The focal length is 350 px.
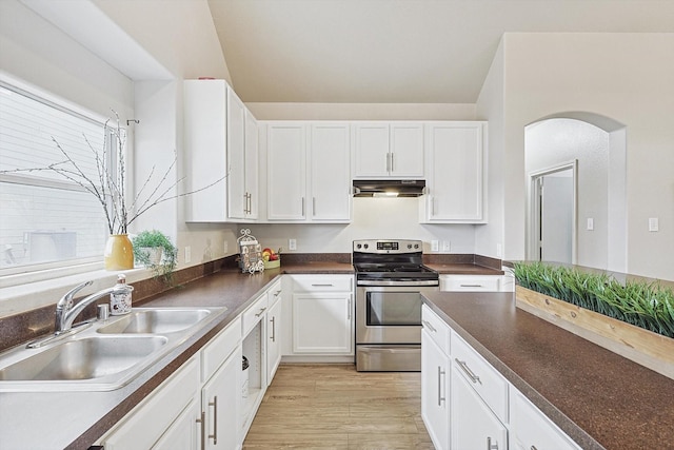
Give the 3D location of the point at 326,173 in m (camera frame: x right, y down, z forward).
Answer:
(-0.10, -0.50, 3.43)

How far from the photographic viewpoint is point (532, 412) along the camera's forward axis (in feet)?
2.95

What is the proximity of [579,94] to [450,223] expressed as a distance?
1545 millimetres

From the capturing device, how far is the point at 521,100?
2.98 m

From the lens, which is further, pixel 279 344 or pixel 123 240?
pixel 279 344

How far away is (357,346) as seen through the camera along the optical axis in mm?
3086

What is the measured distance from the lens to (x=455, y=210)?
134 inches

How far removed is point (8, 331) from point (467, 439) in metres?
1.68

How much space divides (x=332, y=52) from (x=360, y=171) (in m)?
1.10

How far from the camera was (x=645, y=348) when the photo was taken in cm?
93

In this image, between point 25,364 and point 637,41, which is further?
point 637,41

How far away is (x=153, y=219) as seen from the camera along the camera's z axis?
231 centimetres

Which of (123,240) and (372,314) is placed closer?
(123,240)

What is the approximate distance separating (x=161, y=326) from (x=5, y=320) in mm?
599

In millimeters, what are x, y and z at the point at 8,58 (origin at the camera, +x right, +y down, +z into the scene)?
(-1325, -672, 1433)

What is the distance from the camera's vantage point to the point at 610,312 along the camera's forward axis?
1059mm

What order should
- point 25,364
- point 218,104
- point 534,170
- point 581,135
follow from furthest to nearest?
point 534,170 > point 581,135 > point 218,104 > point 25,364

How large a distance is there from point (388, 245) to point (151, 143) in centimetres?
232

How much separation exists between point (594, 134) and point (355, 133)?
2.51 m

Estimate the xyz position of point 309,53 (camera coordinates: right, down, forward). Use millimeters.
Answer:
(-255, -1566, 3236)

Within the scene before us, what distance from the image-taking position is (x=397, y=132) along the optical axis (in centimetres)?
341

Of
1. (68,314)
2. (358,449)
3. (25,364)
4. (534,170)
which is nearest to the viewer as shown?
(25,364)

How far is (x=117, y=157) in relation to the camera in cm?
219
